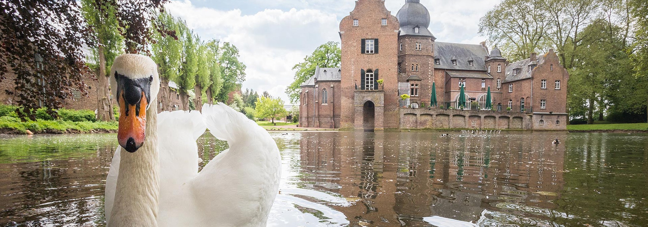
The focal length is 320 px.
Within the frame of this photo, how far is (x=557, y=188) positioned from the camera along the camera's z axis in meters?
4.72

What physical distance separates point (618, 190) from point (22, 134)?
21.4m

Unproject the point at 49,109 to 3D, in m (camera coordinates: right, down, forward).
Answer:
(-3.91, -0.06, 4.50)

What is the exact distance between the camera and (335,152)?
998cm

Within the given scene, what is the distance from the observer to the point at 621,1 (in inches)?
1412

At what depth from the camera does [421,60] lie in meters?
41.9

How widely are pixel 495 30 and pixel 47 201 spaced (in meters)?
51.8

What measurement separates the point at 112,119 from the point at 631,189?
88.1ft

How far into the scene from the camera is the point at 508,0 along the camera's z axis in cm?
4212

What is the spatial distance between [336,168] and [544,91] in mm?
45830

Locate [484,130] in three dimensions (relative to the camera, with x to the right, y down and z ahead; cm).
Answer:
(1755, 187, 3447)

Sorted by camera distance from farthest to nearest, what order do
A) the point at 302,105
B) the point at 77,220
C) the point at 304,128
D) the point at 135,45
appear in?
the point at 302,105, the point at 304,128, the point at 135,45, the point at 77,220

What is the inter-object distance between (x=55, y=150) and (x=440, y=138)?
17.6 m

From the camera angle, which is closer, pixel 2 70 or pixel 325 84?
pixel 2 70

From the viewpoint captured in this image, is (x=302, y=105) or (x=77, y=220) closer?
(x=77, y=220)

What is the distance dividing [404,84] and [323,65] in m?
14.2

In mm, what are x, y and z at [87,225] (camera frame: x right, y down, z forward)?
(-2100, 994, 2803)

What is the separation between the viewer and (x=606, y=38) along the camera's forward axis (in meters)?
39.6

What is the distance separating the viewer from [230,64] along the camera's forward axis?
5228 centimetres

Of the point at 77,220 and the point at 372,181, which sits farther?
the point at 372,181

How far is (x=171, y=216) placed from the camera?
199 cm

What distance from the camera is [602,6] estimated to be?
38.2 metres

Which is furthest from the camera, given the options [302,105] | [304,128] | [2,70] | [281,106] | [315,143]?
[281,106]
